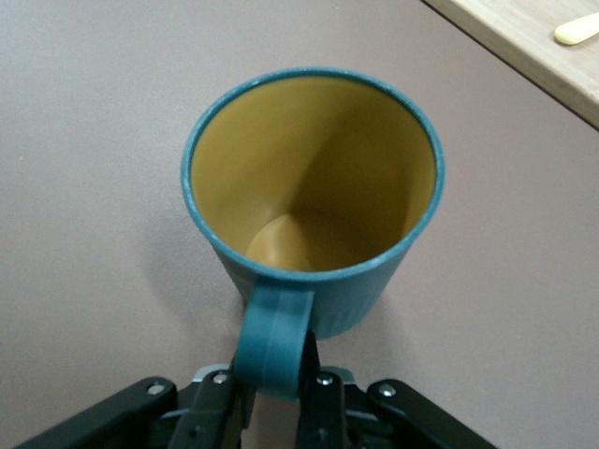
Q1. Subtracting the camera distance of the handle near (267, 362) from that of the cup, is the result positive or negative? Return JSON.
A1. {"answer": "positive"}

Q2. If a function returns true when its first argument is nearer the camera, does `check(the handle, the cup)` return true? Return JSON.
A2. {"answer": "yes"}

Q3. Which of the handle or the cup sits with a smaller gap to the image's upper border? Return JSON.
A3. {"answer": "the cup"}

